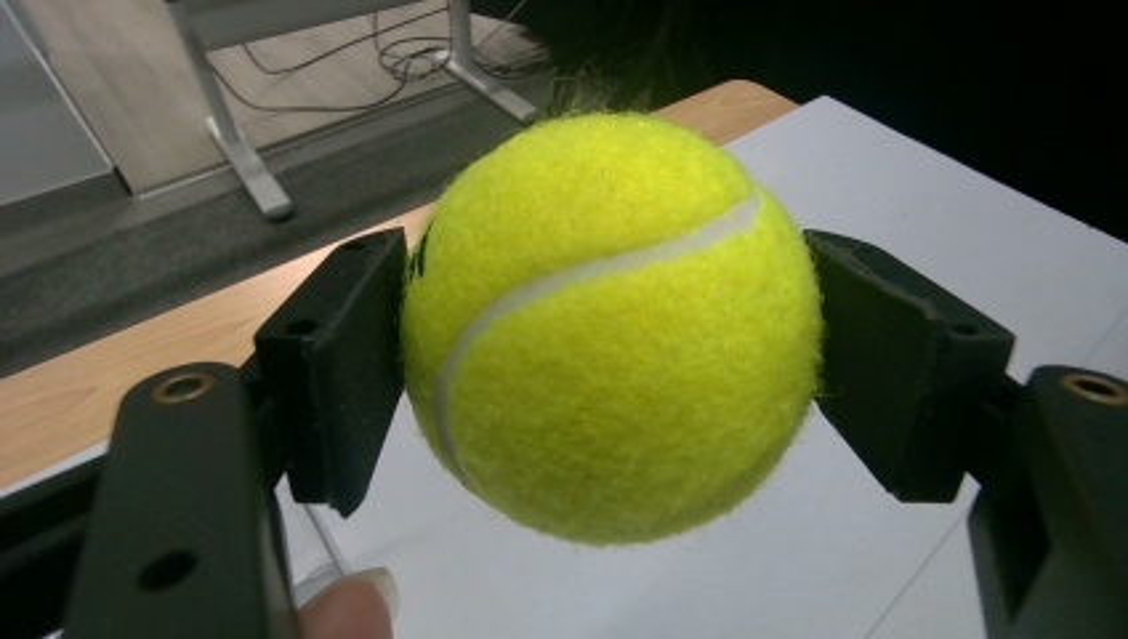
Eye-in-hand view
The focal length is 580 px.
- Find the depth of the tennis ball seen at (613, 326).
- 7.7 centimetres
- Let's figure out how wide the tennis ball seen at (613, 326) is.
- 6.7 centimetres
